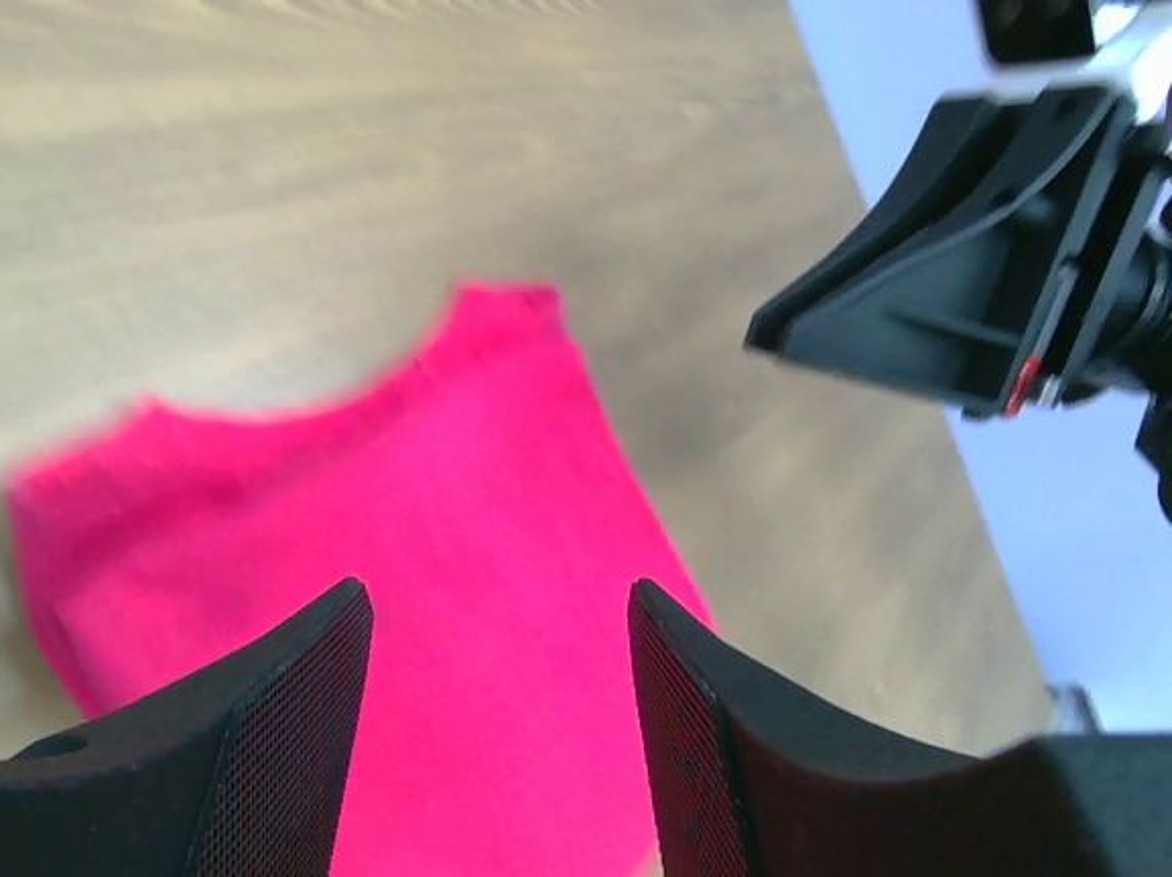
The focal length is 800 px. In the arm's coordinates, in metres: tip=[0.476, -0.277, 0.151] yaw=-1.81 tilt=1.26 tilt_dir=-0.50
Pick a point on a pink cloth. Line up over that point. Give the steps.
Pink cloth: pixel (470, 486)
Where the gripper would land: (236, 643)
Gap right in the picture ≈ 0.080 m
Gap up in the picture ≈ 0.064 m
Picture right, in the arm's axes = (cos(yaw), sin(yaw)) = (cos(-1.81), sin(-1.81)) = (-0.237, -0.972)
Picture up, in the arm's axes = (-sin(yaw), cos(yaw)) = (0.972, -0.237)
Move = gap right × picture right + gap up × picture up = 0.080 × (-0.237, -0.972) + 0.064 × (0.972, -0.237) = (0.043, -0.093) m
Target = tip + move = (0.476, -0.277) + (0.043, -0.093) = (0.519, -0.370) m
Distance to move = √(0.043² + (-0.093)²) = 0.102 m
Lined up before moving (within 0.02 m)? 0.102 ≥ 0.02, so no
